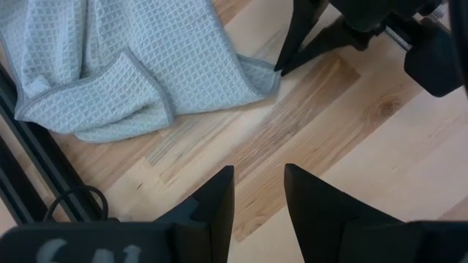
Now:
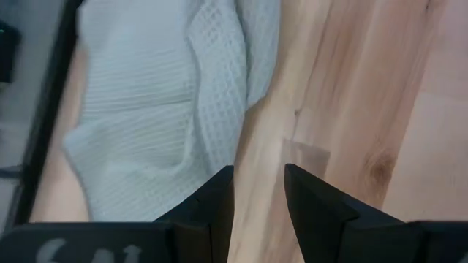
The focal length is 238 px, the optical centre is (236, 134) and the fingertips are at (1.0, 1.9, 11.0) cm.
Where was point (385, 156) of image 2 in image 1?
[396, 99]
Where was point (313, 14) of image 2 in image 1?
out of view
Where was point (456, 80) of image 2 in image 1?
out of view
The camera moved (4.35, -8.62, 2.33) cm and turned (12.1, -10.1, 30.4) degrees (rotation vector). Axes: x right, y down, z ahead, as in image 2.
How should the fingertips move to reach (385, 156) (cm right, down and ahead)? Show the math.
Match in image 1: (396, 99)
Lens distortion: small
Corrected for the turn = (396, 99) rotated by (-12.1, 10.1, -30.4) degrees = (421, 52)
Parallax in y = 52 − 156 = -104 px
Pixels from centre = 52 − 134 = -82 px
Depth = (focal length × move down − pixels from centre × move ahead) ÷ parallax = (238 × (-8.62) − (-82) × 2.33) ÷ (-104) = (-2051.56 − (-191.06)) ÷ (-104) = -1860.5 ÷ (-104) = 17.9 cm
Right of the camera = (x − centre x) × depth ÷ focal length = (385 − 236) × 17.9 ÷ 238 = 11.2 cm
Down from the camera = (y − centre y) × depth ÷ focal length = (156 − 134) × 17.9 ÷ 238 = 1.7 cm
From the fingertips = (right, down, depth) − fingertips = (11.2, 1.7, 17.9) − (1.0, 1.9, 11.0) = (10.2, -0.2, 6.9) cm
Between the fingers? no
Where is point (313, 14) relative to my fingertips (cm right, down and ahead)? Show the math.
Match in image 1: out of view, so can't triangulate
Depth ≈ 20.1 cm
Right of the camera = (x − centre x) × depth ÷ focal length = (313 − 236) × 20.1 ÷ 238 = 6.5 cm
Down from the camera = (y − centre y) × depth ÷ focal length = (14 − 134) × 20.1 ÷ 238 = -10.1 cm
From the fingertips = (right, down, depth) − fingertips = (6.5, -10.1, 20.1) − (1.0, 1.9, 11.0) = (5.5, -12.0, 9.1) cm
Between the fingers? no
